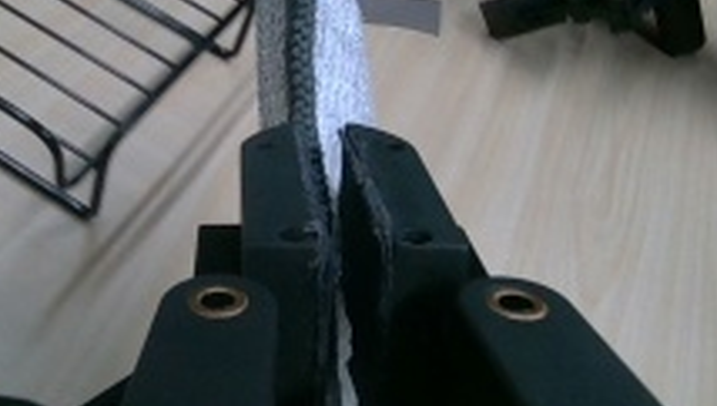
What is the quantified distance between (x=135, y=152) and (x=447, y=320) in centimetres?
21.3

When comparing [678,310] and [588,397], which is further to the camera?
[678,310]

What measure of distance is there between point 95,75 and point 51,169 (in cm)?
5.0

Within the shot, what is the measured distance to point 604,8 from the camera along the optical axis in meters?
0.367

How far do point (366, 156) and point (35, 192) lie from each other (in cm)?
18.1

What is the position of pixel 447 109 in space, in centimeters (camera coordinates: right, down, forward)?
(4.1, -4.5, 35.4)

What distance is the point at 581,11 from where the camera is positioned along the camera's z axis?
37.3 centimetres

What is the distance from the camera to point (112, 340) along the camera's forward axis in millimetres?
223

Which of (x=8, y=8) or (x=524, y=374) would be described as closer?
(x=524, y=374)

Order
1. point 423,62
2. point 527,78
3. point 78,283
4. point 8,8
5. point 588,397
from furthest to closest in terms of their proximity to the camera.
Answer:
point 527,78 → point 423,62 → point 8,8 → point 78,283 → point 588,397

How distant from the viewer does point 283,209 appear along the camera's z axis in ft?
0.280

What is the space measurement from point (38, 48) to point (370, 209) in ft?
0.776

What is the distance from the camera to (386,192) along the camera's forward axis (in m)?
0.089

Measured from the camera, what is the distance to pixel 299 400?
0.272 feet

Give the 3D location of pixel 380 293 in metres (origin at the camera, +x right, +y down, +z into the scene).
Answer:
(0.002, 0.010, 0.082)

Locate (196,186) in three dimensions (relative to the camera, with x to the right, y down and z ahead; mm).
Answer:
(-61, -6, 269)

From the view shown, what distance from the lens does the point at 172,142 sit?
27.7 cm

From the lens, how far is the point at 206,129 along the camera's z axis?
0.941 ft

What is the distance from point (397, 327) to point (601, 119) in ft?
1.124

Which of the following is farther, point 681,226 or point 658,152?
point 658,152

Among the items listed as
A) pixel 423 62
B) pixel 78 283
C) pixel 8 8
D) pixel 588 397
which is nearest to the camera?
pixel 588 397

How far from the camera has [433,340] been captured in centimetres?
8.3
